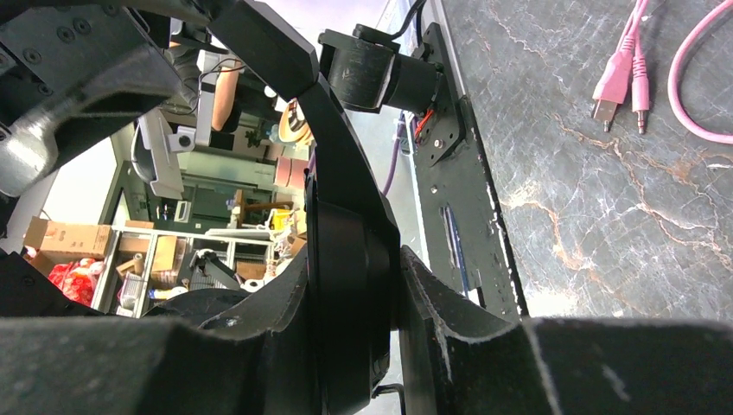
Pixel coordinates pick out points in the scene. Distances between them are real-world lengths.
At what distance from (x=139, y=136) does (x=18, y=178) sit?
0.461 metres

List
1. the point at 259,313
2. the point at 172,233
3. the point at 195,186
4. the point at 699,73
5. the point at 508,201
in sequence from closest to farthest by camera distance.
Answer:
the point at 259,313 → the point at 699,73 → the point at 508,201 → the point at 172,233 → the point at 195,186

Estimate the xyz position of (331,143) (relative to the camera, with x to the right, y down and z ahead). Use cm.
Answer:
(-1.0, -1.9, 11.2)

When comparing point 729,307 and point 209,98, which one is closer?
point 729,307

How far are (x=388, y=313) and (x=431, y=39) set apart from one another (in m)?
0.461

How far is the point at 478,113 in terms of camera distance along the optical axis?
390mm

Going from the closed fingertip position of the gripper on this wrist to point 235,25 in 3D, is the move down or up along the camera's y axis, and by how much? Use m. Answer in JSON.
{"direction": "up", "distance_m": 0.066}

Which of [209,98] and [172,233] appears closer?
[209,98]

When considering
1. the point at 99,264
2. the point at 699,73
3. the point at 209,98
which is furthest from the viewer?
the point at 99,264

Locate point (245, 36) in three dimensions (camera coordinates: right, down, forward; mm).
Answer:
(-33, -47, 102)

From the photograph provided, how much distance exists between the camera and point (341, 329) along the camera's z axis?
0.339 feet

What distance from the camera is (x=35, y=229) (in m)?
3.141

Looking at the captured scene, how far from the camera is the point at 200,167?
4.674m

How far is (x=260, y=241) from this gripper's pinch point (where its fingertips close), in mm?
3875

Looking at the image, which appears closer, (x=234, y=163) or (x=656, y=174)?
(x=656, y=174)

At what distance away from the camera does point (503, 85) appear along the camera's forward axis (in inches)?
14.14

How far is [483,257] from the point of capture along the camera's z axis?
1.150 ft

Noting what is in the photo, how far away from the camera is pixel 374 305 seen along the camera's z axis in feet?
0.361

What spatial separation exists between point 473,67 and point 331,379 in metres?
0.390

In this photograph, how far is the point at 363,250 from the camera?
4.27 inches

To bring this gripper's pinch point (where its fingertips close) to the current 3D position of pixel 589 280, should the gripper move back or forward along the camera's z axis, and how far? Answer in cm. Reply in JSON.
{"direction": "forward", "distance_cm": 10.1}

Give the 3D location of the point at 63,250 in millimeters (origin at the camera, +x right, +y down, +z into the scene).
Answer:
(-2565, 353, 3151)

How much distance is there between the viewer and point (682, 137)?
0.687 ft

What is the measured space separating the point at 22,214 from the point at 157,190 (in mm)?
3625

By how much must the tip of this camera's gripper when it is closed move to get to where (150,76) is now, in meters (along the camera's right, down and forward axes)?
(-0.086, -0.071, 0.003)

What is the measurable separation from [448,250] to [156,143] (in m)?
0.531

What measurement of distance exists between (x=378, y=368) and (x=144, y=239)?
401.7 cm
